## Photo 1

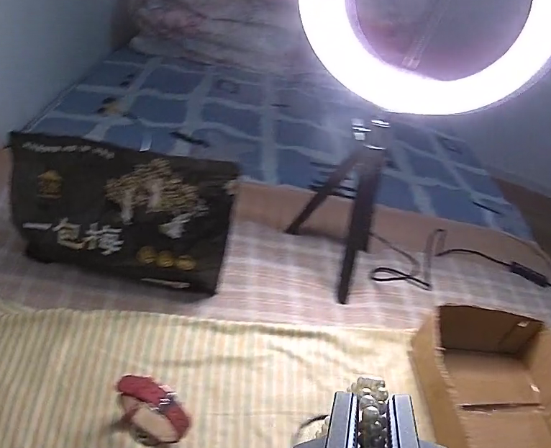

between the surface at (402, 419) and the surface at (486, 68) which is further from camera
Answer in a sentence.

Of the surface at (402, 419) and the surface at (486, 68), the more distant from the viewpoint is the surface at (486, 68).

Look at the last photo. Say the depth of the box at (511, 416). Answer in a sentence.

The image puts the box at (511, 416) at a depth of 39.0 cm.

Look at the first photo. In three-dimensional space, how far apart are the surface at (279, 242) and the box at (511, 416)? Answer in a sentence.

The surface at (279, 242) and the box at (511, 416) sit about 34.6 cm from each other.

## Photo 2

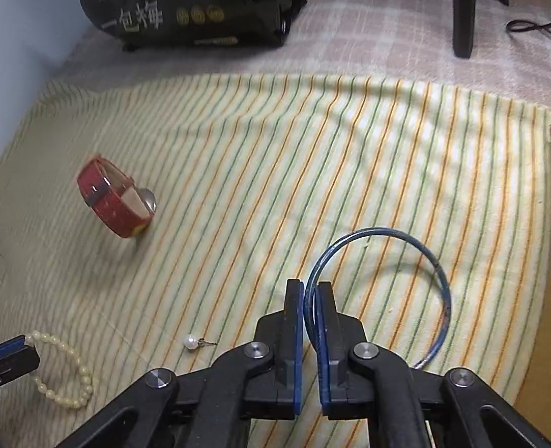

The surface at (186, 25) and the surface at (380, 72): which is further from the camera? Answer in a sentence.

Out of the surface at (186, 25) and the surface at (380, 72), the one further from the camera is the surface at (186, 25).

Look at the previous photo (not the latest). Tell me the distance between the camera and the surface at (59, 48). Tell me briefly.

The surface at (59, 48) is at a depth of 77.6 cm.

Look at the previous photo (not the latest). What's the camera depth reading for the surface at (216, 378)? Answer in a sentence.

Seen from the camera, the surface at (216, 378) lies at a depth of 37.8 cm.

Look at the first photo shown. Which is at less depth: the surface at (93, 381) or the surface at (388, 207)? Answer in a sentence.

Of the surface at (93, 381) and the surface at (388, 207), the lower depth value goes to the surface at (93, 381).

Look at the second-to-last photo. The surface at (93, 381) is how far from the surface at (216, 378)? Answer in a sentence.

Between the surface at (216, 378) and the surface at (93, 381), the distance is 11.2 cm.

